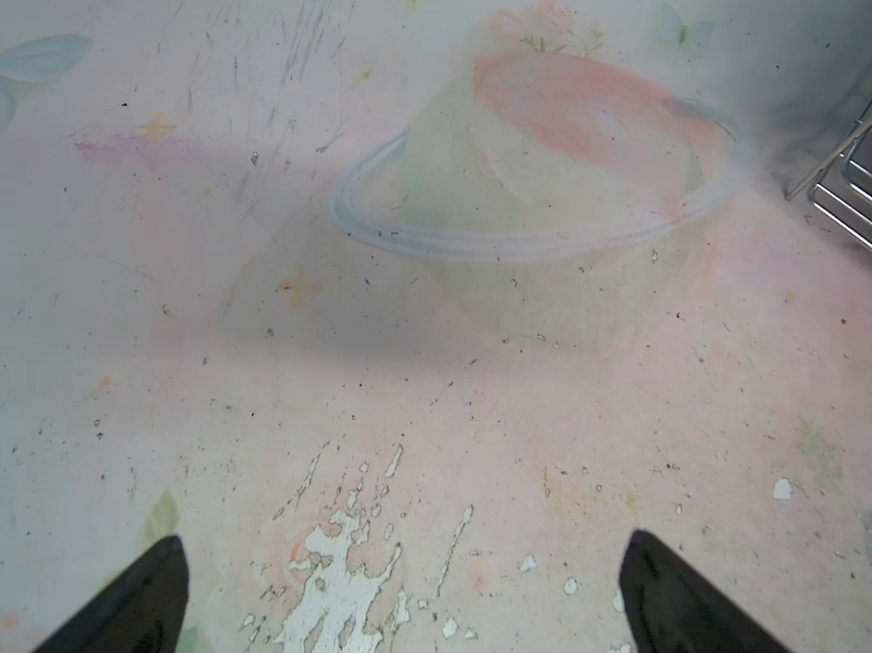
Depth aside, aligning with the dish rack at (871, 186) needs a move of 12.3 inches to the right and 0.7 inches up.
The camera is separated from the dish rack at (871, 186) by 11.6 inches.
